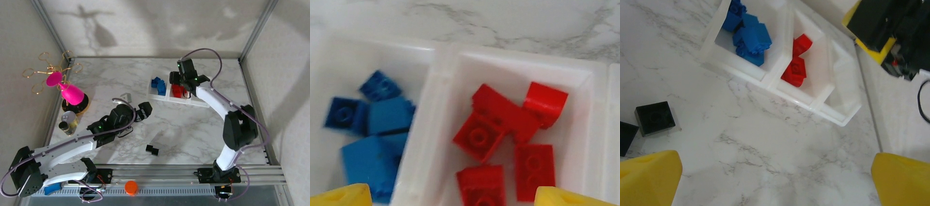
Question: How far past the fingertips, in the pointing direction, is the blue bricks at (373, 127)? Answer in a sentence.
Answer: For the fingertips to be even with the blue bricks at (373, 127), the arm must advance 14.7 centimetres.

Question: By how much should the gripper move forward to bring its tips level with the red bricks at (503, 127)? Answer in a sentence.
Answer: Only counting the approach direction, the red bricks at (503, 127) is forward of the fingertip plane by 12.9 centimetres.

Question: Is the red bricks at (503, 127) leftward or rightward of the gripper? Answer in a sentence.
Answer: With respect to the fingers, the red bricks at (503, 127) is located on the right.

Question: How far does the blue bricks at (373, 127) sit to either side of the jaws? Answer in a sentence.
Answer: The left/right gap between the gripper fingers and the blue bricks at (373, 127) measures 7.6 centimetres left.

